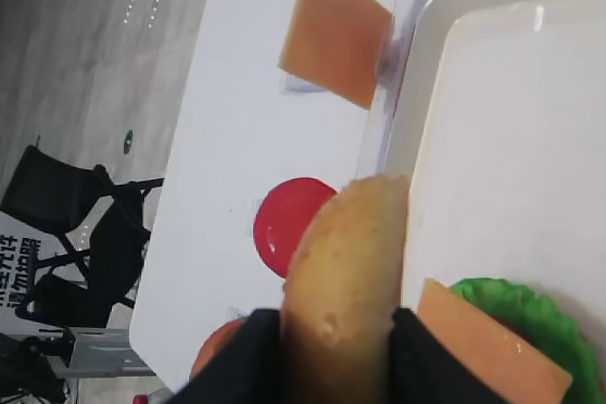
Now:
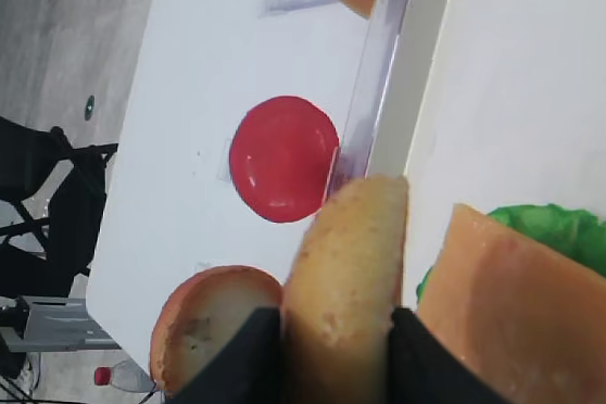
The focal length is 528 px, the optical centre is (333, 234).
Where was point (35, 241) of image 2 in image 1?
[77, 271]
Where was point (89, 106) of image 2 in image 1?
[128, 141]
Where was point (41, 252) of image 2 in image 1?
[82, 281]
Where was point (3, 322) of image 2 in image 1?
[51, 351]
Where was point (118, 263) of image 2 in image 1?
[159, 302]
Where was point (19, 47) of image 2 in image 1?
[63, 84]
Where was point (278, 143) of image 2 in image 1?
[293, 216]
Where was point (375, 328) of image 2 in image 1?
moved
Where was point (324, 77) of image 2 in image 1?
[334, 152]
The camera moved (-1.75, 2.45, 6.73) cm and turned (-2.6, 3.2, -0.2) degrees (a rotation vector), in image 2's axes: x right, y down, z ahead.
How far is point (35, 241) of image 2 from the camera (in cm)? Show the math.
Match in image 1: (77, 271)
Lens distortion: small
Corrected for the turn = (77, 271) rotated by (2.6, -3.2, 0.2) degrees = (40, 247)
Parallax in y = 247 - 241 = 6 px, too small to triangulate
Depth ≈ 220.1 cm
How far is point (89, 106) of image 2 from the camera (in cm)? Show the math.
Match in image 1: (128, 141)
Lens distortion: small
Corrected for the turn = (128, 141) rotated by (2.6, -3.2, 0.2) degrees = (92, 113)
Parallax in y = 113 - 106 = 7 px, too small to triangulate
Depth ≈ 344.1 cm
